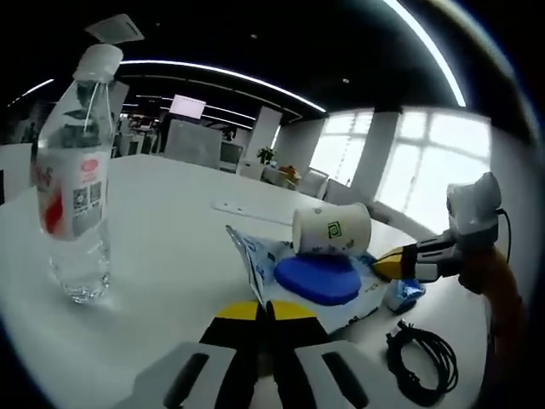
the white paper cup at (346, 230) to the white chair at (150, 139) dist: 402.5 centimeters
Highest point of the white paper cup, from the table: 10.8 centimeters
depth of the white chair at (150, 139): 288.6 centimeters
